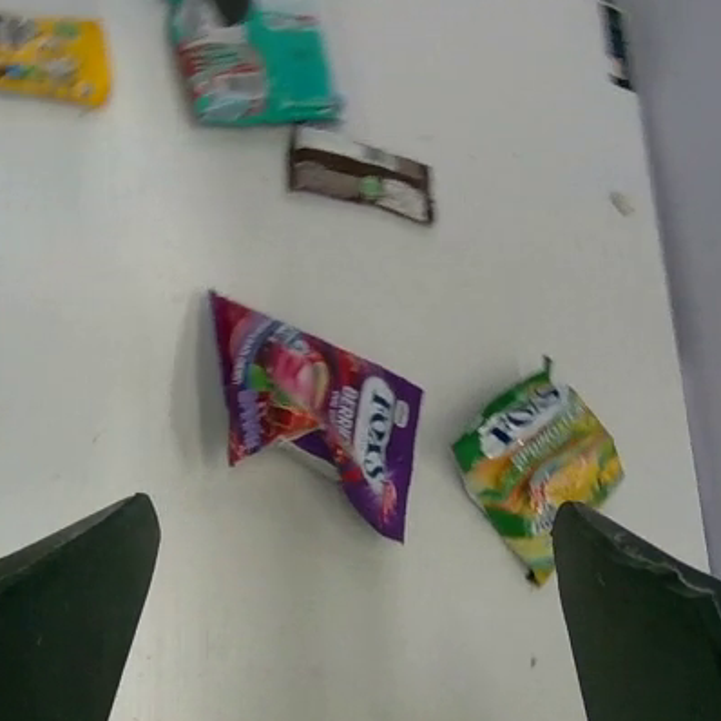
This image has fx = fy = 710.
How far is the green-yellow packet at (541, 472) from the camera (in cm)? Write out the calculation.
Real size ~ 11.8 cm
Endpoints: (485, 517), (602, 425)
Size in pixels = sqrt((602 - 485)**2 + (517 - 425)**2) = 149 px
Depth = focal length * real size / size in pixels = 710 * 11.8 / 149 = 56.2 cm
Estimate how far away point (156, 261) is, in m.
0.48
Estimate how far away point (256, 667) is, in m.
0.45
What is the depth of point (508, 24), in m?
0.72
